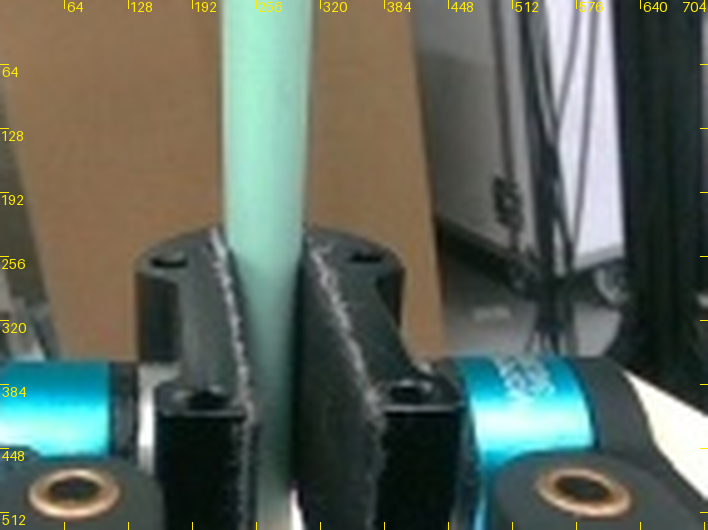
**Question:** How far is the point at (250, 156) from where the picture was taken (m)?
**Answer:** 0.10

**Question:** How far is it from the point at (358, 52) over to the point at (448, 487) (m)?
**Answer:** 2.10

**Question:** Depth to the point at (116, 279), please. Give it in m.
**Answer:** 2.09

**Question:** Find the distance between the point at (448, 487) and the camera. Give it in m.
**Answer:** 0.08

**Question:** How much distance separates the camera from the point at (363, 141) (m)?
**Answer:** 2.19

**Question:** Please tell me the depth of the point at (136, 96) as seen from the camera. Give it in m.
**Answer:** 1.99

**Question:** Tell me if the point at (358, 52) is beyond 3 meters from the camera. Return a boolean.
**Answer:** False

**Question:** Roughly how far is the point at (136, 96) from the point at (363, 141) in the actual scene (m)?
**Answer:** 0.47

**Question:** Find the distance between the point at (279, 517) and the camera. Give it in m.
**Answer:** 0.11

